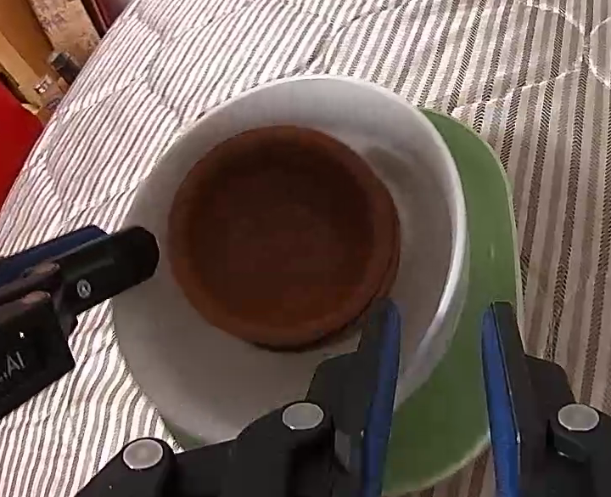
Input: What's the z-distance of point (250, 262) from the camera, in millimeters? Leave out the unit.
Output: 171
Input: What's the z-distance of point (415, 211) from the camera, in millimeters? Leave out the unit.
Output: 164
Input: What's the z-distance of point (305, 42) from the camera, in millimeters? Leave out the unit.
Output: 308
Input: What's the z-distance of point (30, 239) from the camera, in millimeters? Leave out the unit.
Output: 335
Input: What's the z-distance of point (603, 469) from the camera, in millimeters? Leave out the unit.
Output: 61
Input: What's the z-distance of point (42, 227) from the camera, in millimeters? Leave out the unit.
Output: 336
